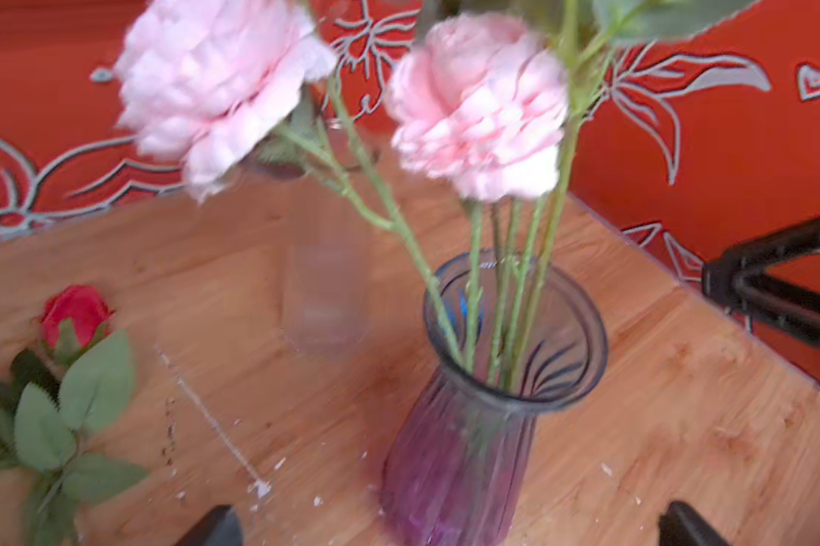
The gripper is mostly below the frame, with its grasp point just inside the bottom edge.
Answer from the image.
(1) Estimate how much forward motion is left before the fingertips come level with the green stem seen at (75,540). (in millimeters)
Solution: 161 millimeters
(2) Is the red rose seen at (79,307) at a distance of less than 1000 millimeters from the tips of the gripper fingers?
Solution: Yes
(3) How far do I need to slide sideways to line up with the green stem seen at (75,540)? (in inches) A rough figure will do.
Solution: Left: 10 inches
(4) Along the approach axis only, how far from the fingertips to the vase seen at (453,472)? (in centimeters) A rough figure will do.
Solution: 16 centimeters
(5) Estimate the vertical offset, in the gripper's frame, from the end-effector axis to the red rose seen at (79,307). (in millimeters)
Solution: Down: 142 millimeters
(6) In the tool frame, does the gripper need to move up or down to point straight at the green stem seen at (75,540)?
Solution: Down
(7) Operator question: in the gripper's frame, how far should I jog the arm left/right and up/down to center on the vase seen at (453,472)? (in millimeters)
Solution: Right: 6 millimeters / down: 169 millimeters
